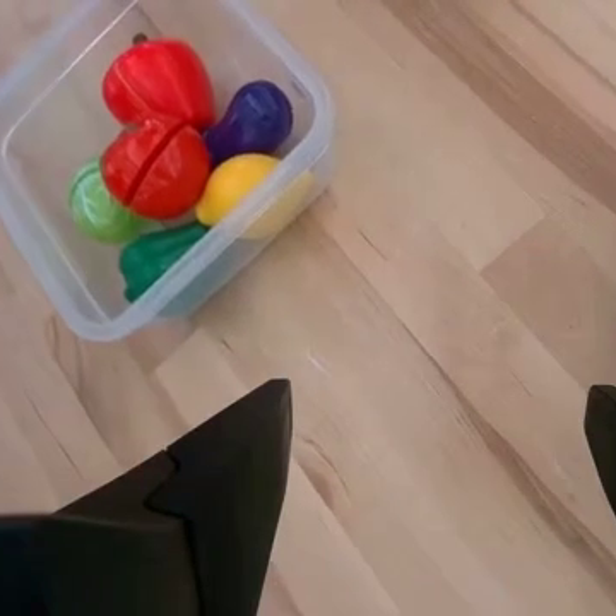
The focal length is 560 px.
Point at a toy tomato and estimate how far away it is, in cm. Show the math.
Pixel: (156, 84)
Opposite edges: (103, 84), (211, 84)
Size in pixels = 211 − 103 = 108 px
Physical size ≈ 5.6 cm
Depth = focal length × physical size / size in pixels = 560 × 5.6 / 108 = 29.0 cm
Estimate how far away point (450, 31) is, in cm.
31.5
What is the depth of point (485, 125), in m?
0.30
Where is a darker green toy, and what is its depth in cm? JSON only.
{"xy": [153, 254], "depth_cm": 28.9}
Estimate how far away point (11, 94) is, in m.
0.30
